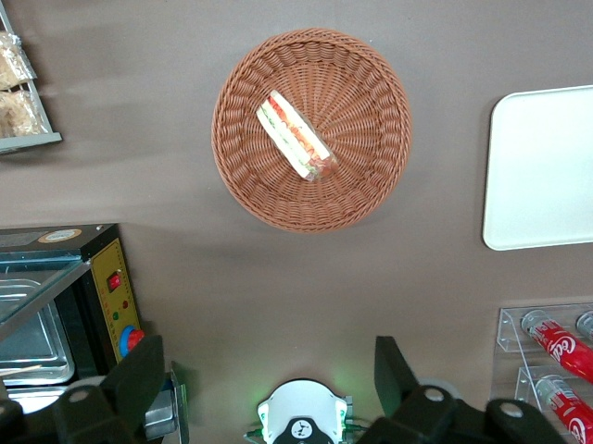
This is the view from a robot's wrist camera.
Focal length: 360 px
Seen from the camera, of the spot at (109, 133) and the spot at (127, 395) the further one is the spot at (109, 133).
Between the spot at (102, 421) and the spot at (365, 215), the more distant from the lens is the spot at (365, 215).
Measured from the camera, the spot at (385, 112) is 21.2 in away.
